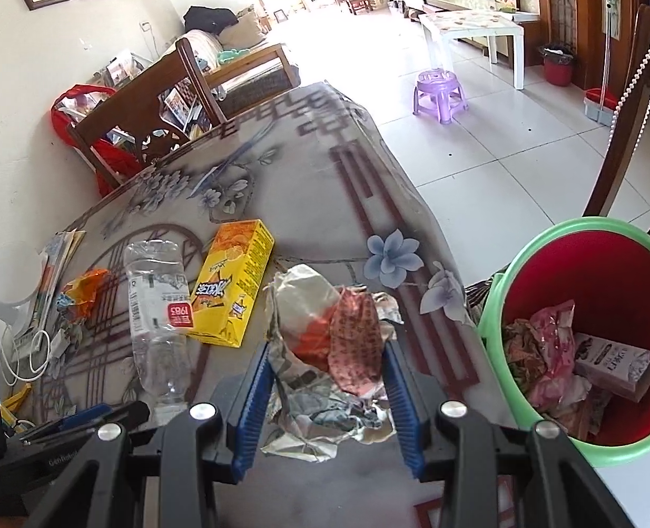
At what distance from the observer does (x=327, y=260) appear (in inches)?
12.83

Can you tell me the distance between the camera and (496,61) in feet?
5.935

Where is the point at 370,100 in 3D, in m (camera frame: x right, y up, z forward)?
(0.292, 1.068, 1.919)

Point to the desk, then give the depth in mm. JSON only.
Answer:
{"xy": [342, 505], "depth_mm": 191}

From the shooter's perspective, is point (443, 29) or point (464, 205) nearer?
point (464, 205)

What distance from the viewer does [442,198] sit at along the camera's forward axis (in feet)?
4.166

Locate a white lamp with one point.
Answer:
(13,274)

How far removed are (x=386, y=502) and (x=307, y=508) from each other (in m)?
0.062

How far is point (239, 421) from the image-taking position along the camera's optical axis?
7.5 centimetres

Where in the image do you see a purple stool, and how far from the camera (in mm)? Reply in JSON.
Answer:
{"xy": [438, 92], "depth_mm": 1472}

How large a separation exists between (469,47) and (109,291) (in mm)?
2933

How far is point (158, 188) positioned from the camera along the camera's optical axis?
1.849ft

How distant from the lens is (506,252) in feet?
3.412

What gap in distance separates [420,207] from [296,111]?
33.5cm

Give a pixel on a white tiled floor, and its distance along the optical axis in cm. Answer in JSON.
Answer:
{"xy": [489, 147], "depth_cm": 135.7}

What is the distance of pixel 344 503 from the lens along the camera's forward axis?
191 mm

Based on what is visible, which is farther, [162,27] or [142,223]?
[162,27]

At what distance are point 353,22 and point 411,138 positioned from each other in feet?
9.931

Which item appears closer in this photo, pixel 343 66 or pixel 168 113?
pixel 168 113

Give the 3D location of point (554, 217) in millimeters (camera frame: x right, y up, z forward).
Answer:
(907, 189, 1043)

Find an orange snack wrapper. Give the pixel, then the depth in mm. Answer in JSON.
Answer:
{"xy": [85, 289], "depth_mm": 409}

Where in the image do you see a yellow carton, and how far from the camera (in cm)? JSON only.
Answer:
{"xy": [232, 289], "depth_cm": 29.4}

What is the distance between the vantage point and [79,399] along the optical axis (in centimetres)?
33.5
